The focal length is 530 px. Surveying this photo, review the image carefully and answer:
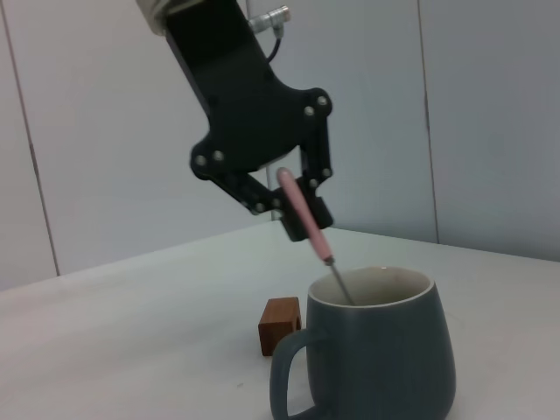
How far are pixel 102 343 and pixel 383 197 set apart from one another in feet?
1.553

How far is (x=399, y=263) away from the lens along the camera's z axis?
0.682m

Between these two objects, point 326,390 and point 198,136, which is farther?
point 198,136

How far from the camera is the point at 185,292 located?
0.675 meters

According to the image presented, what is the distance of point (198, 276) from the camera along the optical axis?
742 millimetres

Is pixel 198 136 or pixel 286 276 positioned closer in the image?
pixel 286 276

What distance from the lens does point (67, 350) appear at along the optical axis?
53.5 centimetres

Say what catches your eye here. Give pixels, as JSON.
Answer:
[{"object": "pink spoon", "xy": [305, 216]}]

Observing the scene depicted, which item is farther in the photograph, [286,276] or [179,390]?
[286,276]

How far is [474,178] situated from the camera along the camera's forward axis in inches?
27.59

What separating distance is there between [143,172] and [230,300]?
37.1 centimetres

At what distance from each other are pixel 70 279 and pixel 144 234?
147 mm

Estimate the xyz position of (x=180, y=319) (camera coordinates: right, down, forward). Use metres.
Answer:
(-0.115, 0.119, 0.579)

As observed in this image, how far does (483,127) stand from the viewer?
675 mm

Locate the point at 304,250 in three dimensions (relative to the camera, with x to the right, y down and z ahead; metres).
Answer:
(0.029, 0.061, 0.807)

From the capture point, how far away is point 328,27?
2.760 ft

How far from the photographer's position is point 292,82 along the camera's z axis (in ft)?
3.069

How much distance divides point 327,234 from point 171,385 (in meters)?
0.502
